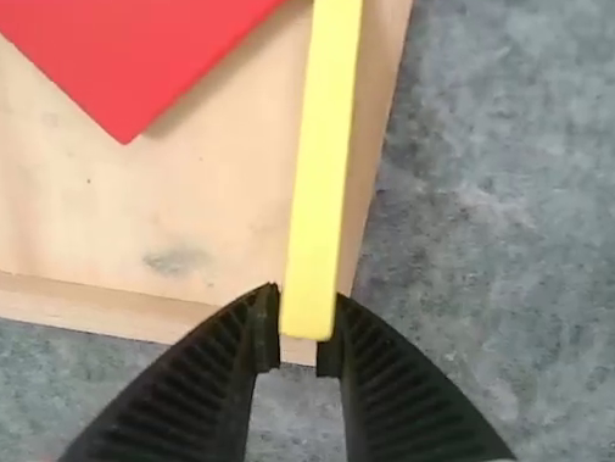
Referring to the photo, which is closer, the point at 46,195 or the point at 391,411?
the point at 391,411

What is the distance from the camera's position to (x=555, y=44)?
0.411 feet

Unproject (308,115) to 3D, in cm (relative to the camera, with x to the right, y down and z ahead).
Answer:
(0.0, -2.5, 12.0)

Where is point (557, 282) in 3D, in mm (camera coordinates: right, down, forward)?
(72, 15, 159)

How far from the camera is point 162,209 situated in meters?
0.16

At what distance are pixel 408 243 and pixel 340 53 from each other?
0.06 meters

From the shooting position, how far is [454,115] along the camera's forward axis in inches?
5.31

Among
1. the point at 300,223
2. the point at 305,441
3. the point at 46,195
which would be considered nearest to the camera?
the point at 300,223

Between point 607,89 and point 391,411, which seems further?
point 607,89

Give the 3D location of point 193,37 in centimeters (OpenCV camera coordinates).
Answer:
(-2.6, -4.4, 12.5)

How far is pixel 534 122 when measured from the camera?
135 mm

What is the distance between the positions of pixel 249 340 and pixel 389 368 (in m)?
0.03

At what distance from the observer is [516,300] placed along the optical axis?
163mm

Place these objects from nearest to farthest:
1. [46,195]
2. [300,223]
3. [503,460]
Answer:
[503,460], [300,223], [46,195]

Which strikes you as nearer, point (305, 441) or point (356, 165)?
point (356, 165)

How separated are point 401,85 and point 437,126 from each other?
1.4 centimetres

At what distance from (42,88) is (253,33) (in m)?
0.06

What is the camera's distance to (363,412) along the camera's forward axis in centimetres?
9.4

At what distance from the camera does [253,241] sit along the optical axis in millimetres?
159

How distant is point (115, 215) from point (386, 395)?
9.7 centimetres

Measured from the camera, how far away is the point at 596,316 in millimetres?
164

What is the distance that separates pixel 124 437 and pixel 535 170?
11.3 cm

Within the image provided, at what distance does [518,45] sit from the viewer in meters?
0.13
